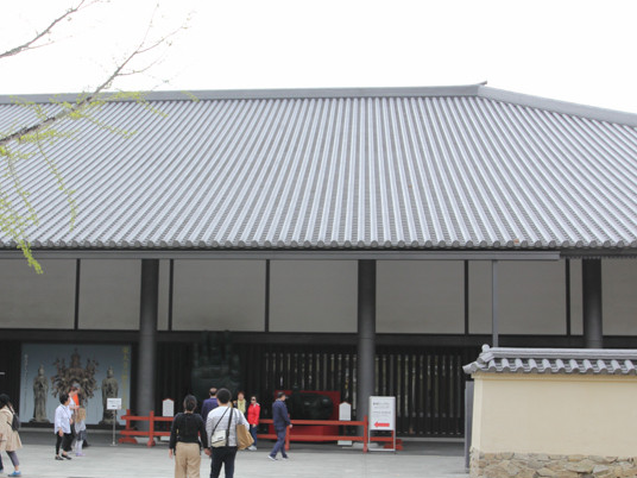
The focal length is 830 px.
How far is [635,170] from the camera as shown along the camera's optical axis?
2152 cm

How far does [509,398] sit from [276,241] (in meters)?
6.28

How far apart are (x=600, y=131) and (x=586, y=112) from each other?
1398 mm

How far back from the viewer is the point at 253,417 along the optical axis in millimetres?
17818

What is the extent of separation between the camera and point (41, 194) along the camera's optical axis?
2079 cm

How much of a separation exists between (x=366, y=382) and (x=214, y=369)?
13.2ft

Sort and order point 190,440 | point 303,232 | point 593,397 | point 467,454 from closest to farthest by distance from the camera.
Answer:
point 190,440, point 593,397, point 467,454, point 303,232

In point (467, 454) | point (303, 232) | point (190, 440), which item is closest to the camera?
point (190, 440)

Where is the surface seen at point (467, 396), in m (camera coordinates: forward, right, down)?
(15.69, 2.79, 2.97)

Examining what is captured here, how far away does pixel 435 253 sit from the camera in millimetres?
17224

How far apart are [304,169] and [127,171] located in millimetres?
4771

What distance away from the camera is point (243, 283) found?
2033 centimetres

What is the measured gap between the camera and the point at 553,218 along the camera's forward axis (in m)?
18.4

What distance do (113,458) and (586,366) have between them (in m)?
8.74

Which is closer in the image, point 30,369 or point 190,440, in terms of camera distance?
point 190,440

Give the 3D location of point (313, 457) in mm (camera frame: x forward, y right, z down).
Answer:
(16774, -113, 4456)

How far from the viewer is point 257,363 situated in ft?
67.0

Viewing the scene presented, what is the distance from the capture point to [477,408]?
13.4m

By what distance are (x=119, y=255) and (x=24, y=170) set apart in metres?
6.77

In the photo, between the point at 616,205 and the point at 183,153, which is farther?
the point at 183,153

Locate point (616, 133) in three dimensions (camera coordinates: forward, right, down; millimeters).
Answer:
(24603, 8512, -2993)

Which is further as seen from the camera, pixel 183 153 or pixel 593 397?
pixel 183 153

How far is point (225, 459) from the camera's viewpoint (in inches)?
405
